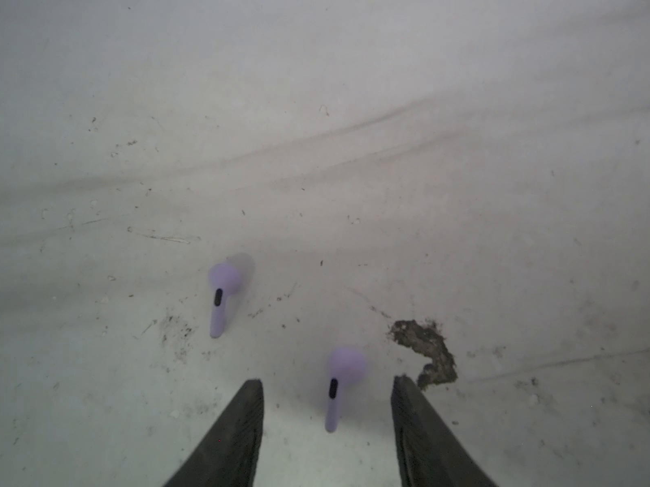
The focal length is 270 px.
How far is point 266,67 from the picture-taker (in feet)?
0.539

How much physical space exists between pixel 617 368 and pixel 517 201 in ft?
0.244

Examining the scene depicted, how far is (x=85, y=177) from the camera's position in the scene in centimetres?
16.6

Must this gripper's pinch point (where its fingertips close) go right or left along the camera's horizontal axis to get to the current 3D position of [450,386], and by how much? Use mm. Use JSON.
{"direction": "right", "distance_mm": 56}

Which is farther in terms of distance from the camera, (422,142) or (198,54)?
(198,54)

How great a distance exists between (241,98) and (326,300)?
0.123m

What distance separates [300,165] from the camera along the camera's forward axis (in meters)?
0.149

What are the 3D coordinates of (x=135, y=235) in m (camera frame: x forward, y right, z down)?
(0.154, -0.107, -0.004)

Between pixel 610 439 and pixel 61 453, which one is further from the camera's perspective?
pixel 61 453

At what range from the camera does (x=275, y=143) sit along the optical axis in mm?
153

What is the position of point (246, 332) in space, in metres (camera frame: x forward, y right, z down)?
(0.136, -0.039, 0.041)

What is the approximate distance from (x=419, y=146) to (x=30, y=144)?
0.808ft

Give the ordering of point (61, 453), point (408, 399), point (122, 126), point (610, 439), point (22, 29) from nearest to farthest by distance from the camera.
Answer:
point (408, 399)
point (610, 439)
point (61, 453)
point (122, 126)
point (22, 29)

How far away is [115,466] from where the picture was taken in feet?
0.431

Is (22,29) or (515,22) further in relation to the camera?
(22,29)

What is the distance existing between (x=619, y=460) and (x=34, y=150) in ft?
1.112

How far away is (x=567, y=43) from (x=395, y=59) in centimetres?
8.9

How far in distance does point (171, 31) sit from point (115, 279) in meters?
0.156

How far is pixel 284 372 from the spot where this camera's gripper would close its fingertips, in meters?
0.040

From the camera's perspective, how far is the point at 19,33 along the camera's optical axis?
19.9 cm

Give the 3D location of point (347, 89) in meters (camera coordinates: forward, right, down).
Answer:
(0.154, 0.013, -0.083)

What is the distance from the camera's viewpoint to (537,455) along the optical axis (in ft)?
0.367

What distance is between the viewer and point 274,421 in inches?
4.98

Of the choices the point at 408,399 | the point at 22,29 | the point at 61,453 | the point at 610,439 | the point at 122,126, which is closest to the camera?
the point at 408,399

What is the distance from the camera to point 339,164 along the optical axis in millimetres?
146

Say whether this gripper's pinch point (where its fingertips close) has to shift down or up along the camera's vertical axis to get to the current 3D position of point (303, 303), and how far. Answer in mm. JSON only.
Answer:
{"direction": "up", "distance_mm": 20}

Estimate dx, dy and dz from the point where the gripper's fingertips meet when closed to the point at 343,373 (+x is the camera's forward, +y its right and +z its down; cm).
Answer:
(3.0, 1.0, 0.7)
